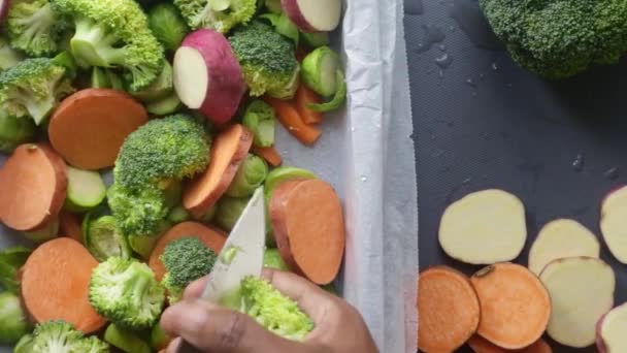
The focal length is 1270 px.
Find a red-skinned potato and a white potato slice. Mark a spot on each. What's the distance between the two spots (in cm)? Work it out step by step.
Red-skinned potato: pixel (208, 75), depth ~ 71.1 cm
White potato slice: pixel (578, 298), depth ~ 78.0 cm
Difference in the image plane ~ 25.7 cm
Depth difference = 78.0 - 71.1 = 6.9 cm
Total distance = sqrt(difference in the image plane**2 + depth difference**2) = sqrt(25.7**2 + 6.9**2) = 26.6 cm
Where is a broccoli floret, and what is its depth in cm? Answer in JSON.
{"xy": [273, 310], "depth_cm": 64.0}
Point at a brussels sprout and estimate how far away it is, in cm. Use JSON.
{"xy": [260, 123], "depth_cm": 74.8}
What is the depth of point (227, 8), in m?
0.733
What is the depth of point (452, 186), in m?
0.788
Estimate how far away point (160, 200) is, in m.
0.722
